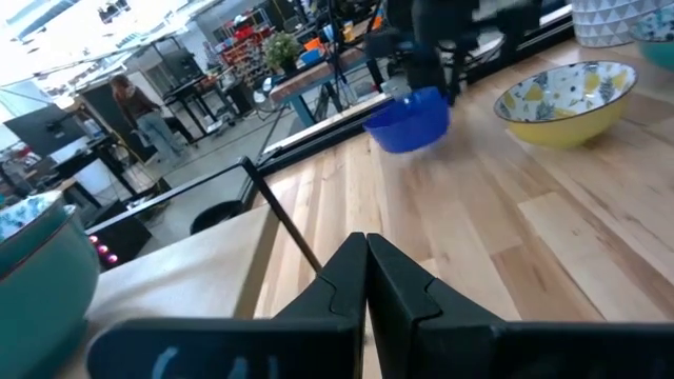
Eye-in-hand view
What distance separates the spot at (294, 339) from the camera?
0.03m
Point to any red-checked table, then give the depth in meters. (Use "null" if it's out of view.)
null
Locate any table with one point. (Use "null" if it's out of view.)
(463, 211)
